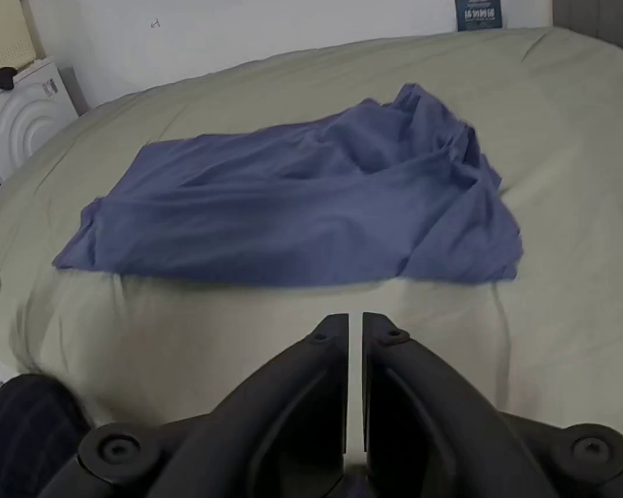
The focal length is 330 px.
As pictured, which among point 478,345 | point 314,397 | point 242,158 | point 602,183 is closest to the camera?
point 314,397

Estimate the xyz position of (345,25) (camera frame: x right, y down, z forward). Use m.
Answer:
(0.105, -0.790, 0.983)

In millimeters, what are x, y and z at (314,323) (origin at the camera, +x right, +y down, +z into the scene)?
(2, 66, 292)

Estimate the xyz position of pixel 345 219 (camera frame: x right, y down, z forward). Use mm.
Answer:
(34, -30, 327)

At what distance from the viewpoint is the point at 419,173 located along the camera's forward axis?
343 millimetres

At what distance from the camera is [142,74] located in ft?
4.086

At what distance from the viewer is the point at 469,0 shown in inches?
32.20

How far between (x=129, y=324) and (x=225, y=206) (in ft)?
0.603

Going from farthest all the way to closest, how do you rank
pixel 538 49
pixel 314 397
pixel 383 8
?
pixel 383 8, pixel 538 49, pixel 314 397

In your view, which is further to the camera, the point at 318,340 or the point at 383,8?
the point at 383,8

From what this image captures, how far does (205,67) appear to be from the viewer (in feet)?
3.883

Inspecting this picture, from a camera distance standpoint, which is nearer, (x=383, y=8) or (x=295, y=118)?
(x=295, y=118)

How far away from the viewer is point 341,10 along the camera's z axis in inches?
37.06

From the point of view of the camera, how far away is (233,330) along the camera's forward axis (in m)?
0.308

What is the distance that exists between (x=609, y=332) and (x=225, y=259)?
373 millimetres

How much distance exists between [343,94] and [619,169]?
51.1cm

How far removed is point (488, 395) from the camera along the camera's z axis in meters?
0.209

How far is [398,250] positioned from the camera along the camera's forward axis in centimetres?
28.8

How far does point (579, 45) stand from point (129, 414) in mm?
1067

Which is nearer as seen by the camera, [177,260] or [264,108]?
[177,260]

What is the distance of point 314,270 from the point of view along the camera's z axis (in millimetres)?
319

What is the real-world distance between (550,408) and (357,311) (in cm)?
17.9

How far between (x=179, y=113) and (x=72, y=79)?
1180 millimetres
